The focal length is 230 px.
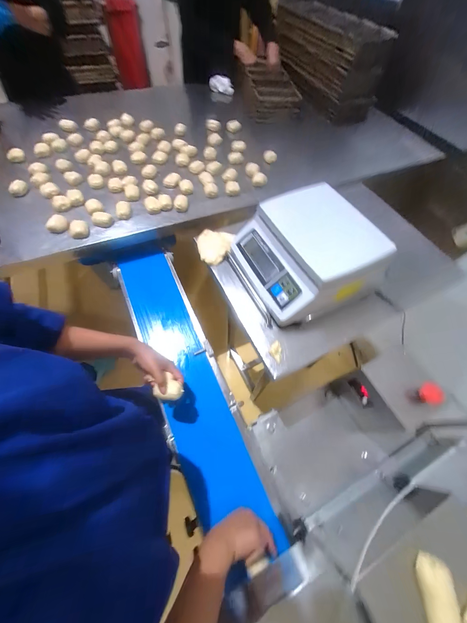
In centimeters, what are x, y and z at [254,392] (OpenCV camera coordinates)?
(11.3, 43.2, 123.1)

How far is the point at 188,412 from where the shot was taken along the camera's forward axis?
1.922 ft

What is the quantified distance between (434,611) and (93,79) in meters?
3.077

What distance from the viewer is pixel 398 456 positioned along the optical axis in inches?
22.56

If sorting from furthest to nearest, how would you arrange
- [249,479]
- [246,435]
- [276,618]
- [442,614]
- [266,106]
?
1. [266,106]
2. [246,435]
3. [249,479]
4. [276,618]
5. [442,614]

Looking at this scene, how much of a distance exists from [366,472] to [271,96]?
1435 millimetres

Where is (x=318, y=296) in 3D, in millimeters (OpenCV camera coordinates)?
(160, -29, 434)

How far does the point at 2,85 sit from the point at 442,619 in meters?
2.125

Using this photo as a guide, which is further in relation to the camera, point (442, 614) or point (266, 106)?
point (266, 106)

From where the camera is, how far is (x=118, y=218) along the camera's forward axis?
28.83 inches

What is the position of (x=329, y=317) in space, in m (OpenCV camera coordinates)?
(0.309, 0.021, 0.739)

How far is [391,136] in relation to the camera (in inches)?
39.56

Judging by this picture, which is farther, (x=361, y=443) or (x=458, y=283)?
(x=458, y=283)

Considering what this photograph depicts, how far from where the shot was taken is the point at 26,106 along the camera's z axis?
110.1 cm

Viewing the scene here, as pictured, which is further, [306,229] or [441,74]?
[441,74]

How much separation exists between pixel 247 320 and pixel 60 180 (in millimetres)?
908

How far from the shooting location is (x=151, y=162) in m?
0.908

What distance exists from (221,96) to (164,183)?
0.893 meters

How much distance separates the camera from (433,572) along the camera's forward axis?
0.330 m

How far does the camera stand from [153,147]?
94.3cm

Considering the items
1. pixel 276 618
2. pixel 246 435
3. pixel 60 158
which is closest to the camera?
pixel 276 618

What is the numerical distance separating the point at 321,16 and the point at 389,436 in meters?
1.480

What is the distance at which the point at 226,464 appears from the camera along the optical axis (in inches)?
21.59
